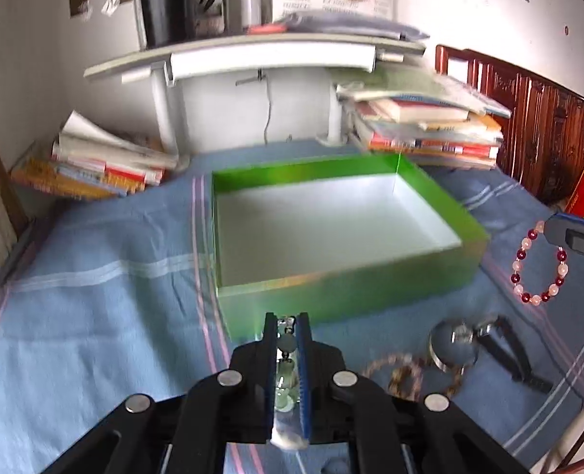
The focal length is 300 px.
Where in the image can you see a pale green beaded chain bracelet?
[284, 373]

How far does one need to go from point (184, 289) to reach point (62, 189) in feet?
1.116

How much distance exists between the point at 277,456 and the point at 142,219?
0.377m

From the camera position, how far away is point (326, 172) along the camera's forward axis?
1.328ft

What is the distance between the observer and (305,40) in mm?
294

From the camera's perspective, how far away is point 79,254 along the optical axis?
35.6cm

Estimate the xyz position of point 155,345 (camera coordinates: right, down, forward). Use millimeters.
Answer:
(-132, 105, 253)

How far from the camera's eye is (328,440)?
0.063 meters

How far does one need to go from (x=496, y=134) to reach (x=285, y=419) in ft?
2.063

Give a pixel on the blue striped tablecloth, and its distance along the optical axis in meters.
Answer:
[90, 325], 0.267 meters

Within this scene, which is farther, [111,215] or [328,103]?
[328,103]

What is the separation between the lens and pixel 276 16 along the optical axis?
0.400 meters

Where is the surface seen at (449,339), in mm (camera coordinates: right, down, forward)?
(160, 103, 258)

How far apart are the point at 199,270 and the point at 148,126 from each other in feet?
1.297

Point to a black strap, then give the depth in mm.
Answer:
[508, 361], 227 mm

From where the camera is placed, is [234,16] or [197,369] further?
[234,16]

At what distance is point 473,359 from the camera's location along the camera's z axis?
23.6cm

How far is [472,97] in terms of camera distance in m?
0.418

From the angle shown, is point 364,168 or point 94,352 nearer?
point 94,352

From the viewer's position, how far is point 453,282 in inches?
11.56
